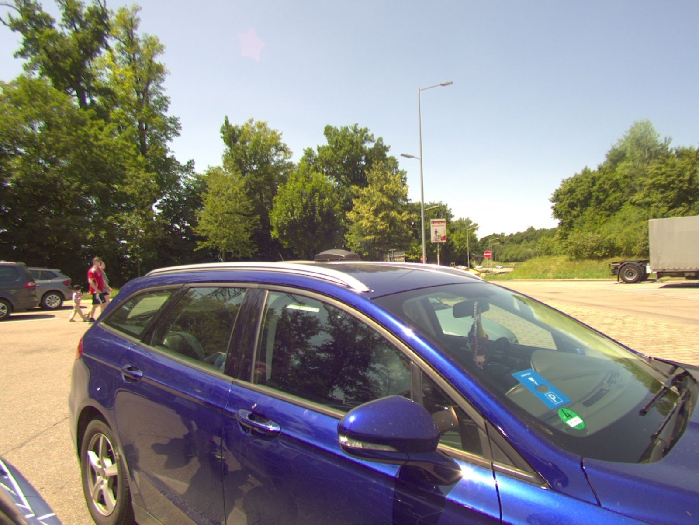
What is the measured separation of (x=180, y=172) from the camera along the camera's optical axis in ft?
144

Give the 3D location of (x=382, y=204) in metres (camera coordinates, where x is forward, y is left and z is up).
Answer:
(24.56, -1.85, 3.14)

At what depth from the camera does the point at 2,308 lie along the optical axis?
12931 millimetres

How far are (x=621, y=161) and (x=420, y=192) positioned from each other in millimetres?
38690

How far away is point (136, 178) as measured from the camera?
1106 inches

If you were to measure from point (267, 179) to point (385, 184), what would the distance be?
28462 mm

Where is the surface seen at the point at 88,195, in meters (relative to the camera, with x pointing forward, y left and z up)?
(26.76, 15.88, 3.96)

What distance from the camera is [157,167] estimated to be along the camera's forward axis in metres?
36.0

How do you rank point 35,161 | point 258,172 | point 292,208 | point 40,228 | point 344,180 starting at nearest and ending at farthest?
1. point 40,228
2. point 35,161
3. point 292,208
4. point 258,172
5. point 344,180

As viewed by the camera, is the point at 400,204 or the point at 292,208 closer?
the point at 400,204

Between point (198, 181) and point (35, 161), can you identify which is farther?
point (198, 181)

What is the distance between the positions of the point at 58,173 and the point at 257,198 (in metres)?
26.5

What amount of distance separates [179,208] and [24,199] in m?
14.8

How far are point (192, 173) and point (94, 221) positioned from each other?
78.7 feet

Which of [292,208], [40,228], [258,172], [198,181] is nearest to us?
[40,228]

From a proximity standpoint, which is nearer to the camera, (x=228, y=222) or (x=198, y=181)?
(x=228, y=222)

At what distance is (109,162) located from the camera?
92.8 ft

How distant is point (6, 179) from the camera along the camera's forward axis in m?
27.0

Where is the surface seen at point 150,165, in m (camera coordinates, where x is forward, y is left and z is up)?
(39.26, 17.73, 8.43)

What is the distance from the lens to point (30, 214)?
970 inches

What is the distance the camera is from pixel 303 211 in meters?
34.8

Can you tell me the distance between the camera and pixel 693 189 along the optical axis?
113 feet

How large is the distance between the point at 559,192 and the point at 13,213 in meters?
49.1
